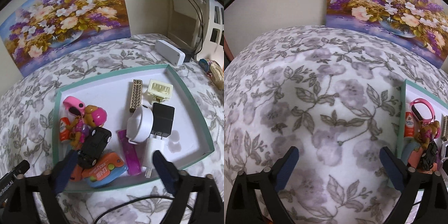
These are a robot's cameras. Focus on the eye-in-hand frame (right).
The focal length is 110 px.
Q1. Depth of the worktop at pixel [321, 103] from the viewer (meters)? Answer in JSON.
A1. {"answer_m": 0.201}

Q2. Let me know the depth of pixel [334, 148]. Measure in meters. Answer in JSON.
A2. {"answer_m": 0.167}

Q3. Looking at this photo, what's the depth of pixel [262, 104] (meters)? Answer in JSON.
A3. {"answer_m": 0.200}

